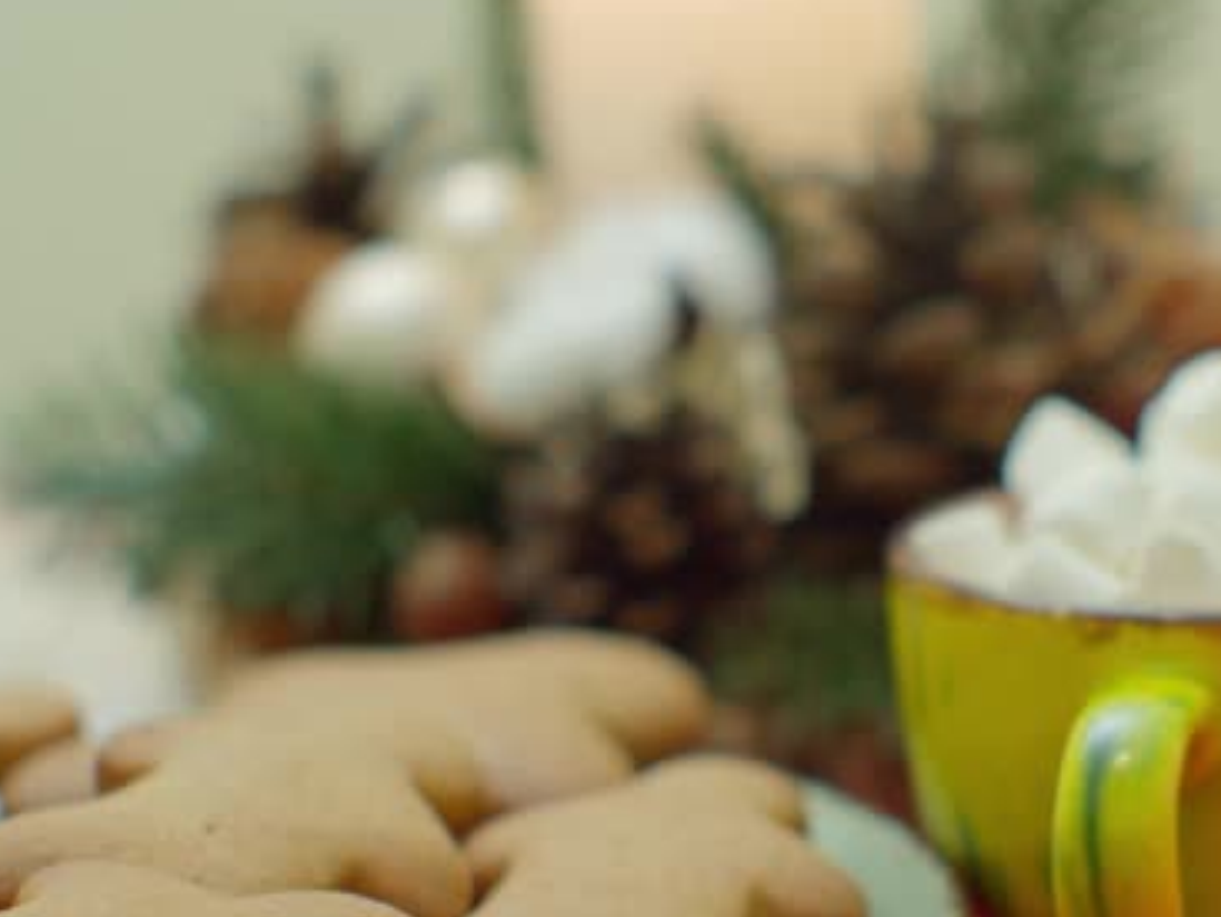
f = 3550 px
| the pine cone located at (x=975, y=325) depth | 25.4in. |
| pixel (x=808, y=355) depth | 25.4in. |
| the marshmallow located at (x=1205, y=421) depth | 20.6in. |
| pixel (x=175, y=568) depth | 27.6in. |
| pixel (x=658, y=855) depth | 19.2in. |
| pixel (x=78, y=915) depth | 17.2in. |
